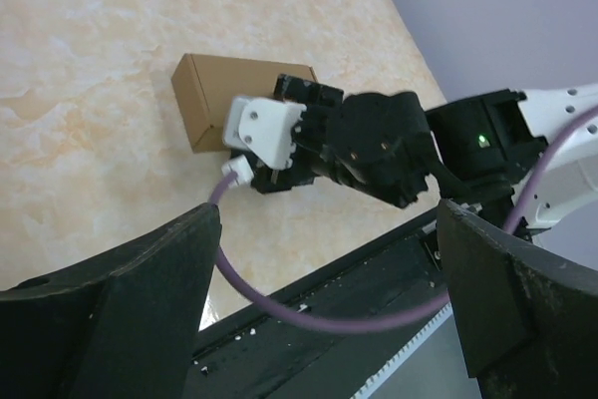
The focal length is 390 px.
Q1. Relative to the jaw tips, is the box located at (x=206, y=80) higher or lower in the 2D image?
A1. higher

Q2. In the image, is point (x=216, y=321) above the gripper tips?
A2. no

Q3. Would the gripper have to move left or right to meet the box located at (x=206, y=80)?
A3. left

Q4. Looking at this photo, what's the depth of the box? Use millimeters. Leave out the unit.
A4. 414

